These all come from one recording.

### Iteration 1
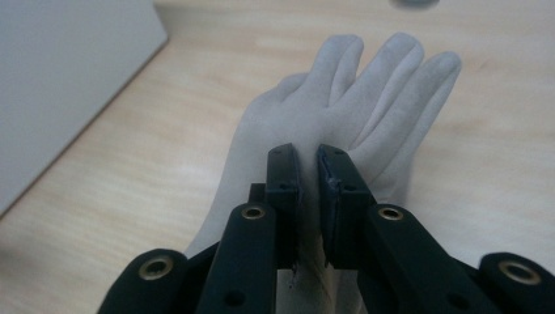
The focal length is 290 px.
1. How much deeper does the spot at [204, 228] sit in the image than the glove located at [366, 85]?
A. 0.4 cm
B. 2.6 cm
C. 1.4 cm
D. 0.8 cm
B

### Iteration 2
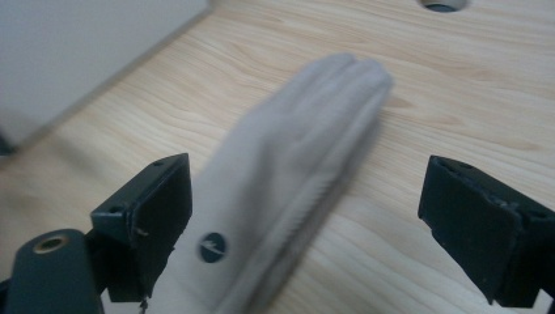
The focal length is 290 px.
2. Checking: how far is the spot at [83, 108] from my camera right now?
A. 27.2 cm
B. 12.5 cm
A
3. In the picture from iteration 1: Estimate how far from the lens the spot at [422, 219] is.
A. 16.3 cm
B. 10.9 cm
A
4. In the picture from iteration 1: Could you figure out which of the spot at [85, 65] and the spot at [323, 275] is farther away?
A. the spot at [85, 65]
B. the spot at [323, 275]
A
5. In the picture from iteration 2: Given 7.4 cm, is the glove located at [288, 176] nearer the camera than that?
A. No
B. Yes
A
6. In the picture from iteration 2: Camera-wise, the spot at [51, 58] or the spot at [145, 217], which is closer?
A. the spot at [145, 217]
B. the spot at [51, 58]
A
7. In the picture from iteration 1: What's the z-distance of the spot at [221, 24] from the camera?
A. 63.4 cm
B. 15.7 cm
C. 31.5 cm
C
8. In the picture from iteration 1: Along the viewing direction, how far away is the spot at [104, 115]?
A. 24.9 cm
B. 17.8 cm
A
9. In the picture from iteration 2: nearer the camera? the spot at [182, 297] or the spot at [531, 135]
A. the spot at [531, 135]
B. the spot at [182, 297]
B
